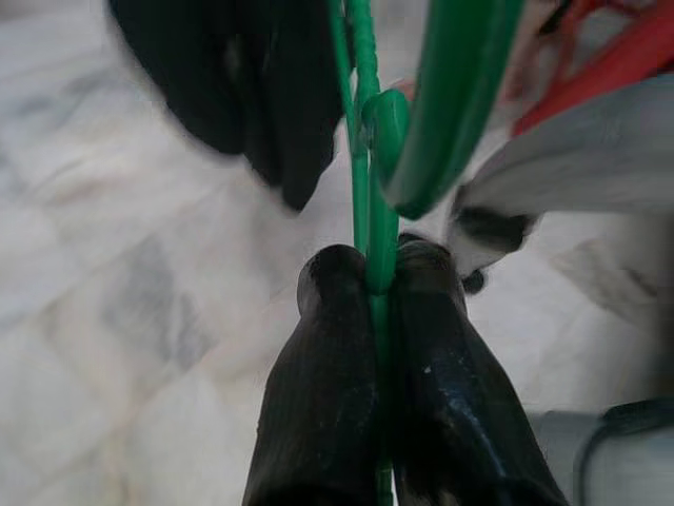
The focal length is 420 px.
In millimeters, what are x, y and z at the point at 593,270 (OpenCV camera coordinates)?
(554, 31, 894)

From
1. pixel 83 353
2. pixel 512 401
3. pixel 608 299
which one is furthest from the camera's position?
pixel 608 299

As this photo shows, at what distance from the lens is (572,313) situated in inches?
34.21

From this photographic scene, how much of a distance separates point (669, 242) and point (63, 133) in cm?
129.3

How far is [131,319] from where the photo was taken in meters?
0.77

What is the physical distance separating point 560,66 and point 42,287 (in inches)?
44.38

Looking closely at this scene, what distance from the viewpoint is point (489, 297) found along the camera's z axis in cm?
85.2

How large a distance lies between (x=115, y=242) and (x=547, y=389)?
88.8 centimetres

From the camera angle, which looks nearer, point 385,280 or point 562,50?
point 385,280

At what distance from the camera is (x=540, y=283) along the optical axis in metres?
0.87

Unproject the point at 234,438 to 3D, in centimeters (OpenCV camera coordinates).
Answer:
(-17.9, 32.4, 75.0)

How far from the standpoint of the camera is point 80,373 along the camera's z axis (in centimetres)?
73.9

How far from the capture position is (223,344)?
2.559 ft

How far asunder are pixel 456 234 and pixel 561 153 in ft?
0.72

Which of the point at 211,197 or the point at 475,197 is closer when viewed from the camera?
the point at 475,197

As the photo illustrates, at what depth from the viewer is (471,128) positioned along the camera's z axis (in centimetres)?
7.2

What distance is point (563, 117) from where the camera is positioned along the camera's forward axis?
31.8 centimetres

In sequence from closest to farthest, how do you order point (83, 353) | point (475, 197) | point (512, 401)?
point (512, 401)
point (475, 197)
point (83, 353)

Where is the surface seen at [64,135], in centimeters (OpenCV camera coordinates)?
(-52.8, -23.6, 81.8)

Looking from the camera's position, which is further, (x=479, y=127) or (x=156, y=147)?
(x=156, y=147)

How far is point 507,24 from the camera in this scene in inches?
2.56

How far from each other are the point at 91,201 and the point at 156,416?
0.42 meters

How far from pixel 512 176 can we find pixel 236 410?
0.62 m
